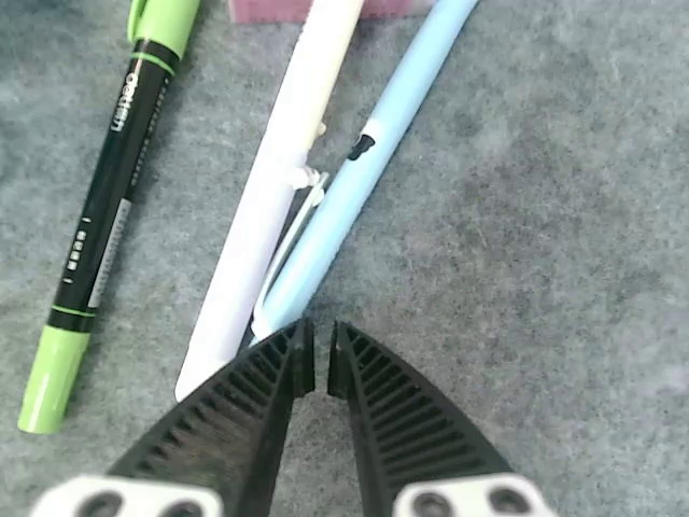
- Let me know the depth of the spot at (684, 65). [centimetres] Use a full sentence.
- Looking through the camera, the spot at (684, 65) is about 15.5 centimetres away.
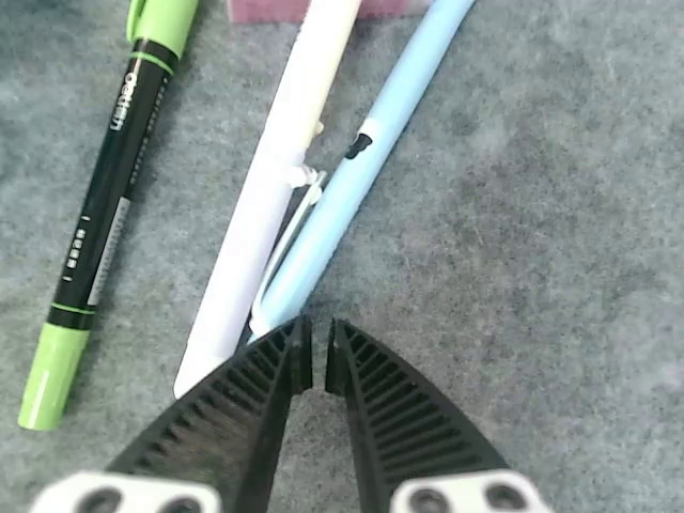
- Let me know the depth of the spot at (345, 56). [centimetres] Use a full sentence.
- Looking through the camera, the spot at (345, 56) is about 14.2 centimetres away.
